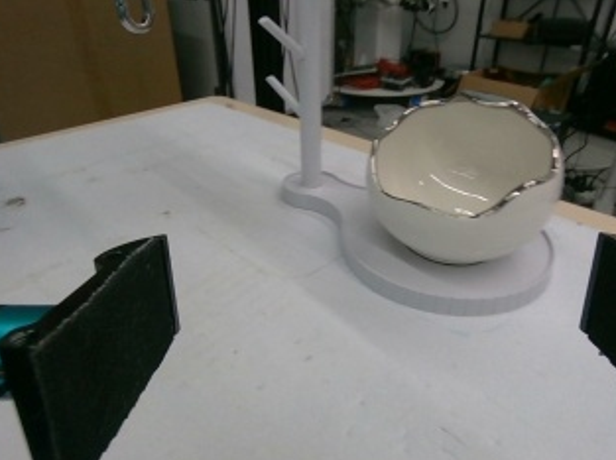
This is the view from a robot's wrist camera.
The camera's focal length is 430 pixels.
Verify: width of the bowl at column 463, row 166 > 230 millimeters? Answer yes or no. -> no
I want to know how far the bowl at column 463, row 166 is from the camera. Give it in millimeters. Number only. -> 348
